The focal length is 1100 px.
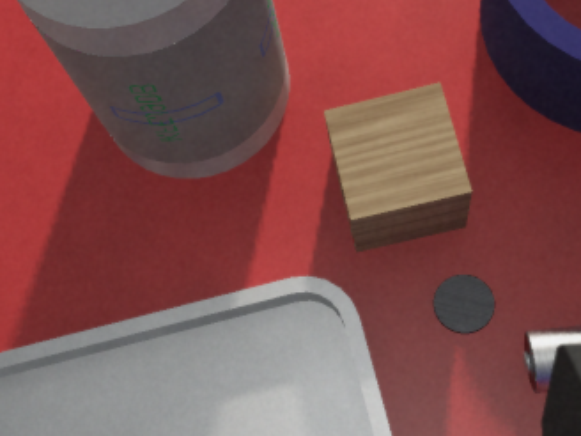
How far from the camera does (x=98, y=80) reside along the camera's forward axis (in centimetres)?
29.7

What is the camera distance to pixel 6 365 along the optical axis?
34.0 centimetres

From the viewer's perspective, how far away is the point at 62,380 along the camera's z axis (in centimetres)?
34.9

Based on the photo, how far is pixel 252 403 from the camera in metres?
0.341

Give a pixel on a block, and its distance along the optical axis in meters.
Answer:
(399, 167), 0.325 meters

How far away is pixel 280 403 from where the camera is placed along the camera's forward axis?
0.340 m

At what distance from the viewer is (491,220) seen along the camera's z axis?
1.161 feet

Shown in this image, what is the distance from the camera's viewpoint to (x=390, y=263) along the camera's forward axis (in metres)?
0.353

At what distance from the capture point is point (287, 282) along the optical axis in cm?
33.9

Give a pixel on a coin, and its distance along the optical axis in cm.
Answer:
(464,303), 34.5 cm
